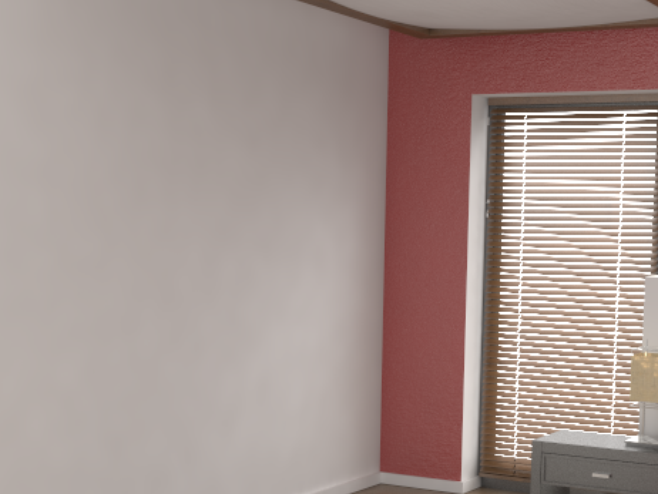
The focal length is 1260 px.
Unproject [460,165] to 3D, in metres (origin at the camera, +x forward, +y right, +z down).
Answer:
(6.63, 0.69, -0.42)

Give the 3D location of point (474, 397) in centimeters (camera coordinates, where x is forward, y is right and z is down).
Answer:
(674, 79, 81)

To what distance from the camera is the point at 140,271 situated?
518cm

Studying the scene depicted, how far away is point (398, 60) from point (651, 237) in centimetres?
166

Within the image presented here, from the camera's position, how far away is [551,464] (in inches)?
228

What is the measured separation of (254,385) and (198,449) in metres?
0.47

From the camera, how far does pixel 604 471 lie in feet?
18.5

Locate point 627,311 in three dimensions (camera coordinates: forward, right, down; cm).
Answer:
(632, 152, 32)

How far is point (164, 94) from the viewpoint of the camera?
5.29 m

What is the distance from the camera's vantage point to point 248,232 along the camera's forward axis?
5.80m

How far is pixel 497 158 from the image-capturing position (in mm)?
6705

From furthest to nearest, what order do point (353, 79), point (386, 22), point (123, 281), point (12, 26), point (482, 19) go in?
point (353, 79), point (386, 22), point (482, 19), point (123, 281), point (12, 26)

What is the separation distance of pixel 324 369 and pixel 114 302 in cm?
160

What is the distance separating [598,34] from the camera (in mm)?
6232

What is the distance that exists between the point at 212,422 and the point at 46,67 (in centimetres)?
173

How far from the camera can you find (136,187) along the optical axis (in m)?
5.15

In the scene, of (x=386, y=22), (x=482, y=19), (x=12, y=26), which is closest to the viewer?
(x=12, y=26)

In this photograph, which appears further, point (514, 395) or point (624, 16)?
point (514, 395)

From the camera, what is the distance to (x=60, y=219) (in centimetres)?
480

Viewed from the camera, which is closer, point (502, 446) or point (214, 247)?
point (214, 247)

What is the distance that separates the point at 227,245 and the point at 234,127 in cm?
52

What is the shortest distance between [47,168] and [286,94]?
160cm
